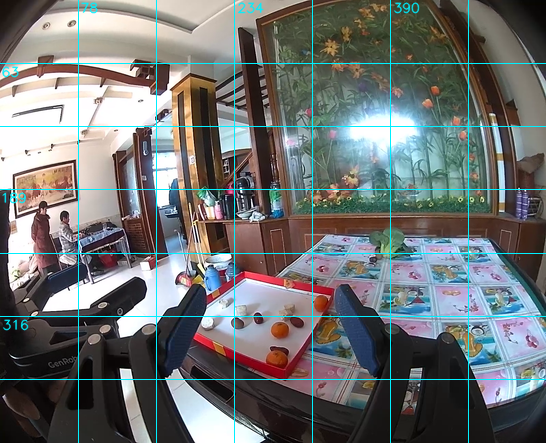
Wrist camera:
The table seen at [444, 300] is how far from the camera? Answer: 34.1 cm
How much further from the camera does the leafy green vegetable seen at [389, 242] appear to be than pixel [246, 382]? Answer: 36.4 cm
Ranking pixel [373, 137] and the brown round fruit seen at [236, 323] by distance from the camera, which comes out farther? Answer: Pixel [373, 137]
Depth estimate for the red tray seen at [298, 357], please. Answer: 28.9 cm
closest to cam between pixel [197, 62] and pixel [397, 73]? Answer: Pixel [397, 73]
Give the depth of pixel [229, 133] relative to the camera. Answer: 543.7 cm
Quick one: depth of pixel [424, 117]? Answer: 107.9 cm
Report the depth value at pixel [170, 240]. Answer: 433.1 cm
